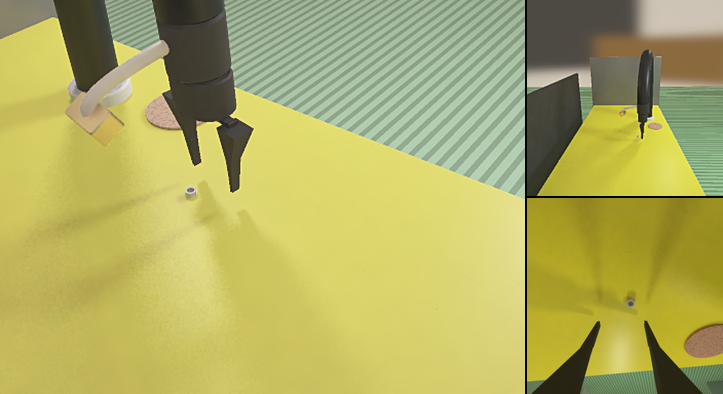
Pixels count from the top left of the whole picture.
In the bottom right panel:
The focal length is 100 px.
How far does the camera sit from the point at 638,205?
10.2 cm

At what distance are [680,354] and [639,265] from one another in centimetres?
21.8

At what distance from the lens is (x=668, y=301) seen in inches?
6.12

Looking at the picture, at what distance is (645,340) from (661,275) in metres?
0.134

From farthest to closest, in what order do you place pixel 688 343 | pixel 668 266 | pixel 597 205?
pixel 688 343 > pixel 668 266 > pixel 597 205

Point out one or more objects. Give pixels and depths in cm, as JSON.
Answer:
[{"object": "nut", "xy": [630, 304], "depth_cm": 15.8}, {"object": "coaster", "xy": [710, 341], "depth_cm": 19.1}]

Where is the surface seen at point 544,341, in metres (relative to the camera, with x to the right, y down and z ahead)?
(-0.163, 0.092, 0.212)

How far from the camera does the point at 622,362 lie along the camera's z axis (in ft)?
0.791

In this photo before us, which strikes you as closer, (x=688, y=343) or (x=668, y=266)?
(x=668, y=266)

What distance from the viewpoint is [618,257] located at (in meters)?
0.128

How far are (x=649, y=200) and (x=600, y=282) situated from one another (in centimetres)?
10.6

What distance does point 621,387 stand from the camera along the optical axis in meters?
1.849

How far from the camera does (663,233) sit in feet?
0.370

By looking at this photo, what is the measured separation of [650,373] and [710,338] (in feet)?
5.999

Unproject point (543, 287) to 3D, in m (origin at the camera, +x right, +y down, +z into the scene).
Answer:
(-0.117, -0.013, 0.152)

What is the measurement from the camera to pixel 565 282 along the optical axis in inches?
5.77

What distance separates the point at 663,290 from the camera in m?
0.147
